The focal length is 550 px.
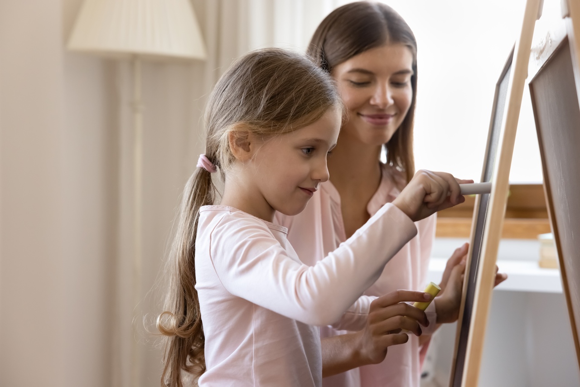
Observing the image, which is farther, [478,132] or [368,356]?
[478,132]

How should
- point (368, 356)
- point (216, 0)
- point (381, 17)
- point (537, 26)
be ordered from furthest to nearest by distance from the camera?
point (216, 0) > point (381, 17) > point (368, 356) > point (537, 26)

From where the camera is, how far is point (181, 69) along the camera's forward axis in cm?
205

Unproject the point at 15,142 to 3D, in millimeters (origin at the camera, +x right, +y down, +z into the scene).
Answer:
(-957, -176, 1905)

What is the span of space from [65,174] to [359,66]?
1.21 m

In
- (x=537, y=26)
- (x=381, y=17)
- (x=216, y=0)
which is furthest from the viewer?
(x=216, y=0)

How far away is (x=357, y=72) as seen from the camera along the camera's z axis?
1.15 metres

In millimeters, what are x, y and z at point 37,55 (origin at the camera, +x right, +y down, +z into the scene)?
(-864, -471, 1875)

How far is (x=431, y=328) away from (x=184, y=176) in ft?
4.08

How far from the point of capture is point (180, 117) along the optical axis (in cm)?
207

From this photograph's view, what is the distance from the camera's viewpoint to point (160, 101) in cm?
210

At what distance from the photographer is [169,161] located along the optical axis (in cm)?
210

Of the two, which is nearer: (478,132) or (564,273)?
(564,273)

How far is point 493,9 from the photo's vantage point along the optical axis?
2043mm

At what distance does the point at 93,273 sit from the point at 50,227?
26cm

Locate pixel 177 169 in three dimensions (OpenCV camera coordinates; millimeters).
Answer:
(-430, -91, 2088)

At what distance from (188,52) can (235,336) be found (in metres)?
1.22

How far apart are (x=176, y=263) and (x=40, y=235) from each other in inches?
45.8

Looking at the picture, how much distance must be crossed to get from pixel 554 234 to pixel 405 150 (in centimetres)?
54

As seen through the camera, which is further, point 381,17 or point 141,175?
point 141,175

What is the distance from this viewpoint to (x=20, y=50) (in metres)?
1.88

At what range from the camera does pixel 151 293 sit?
2.12 meters

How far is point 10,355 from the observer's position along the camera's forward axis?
1973 mm
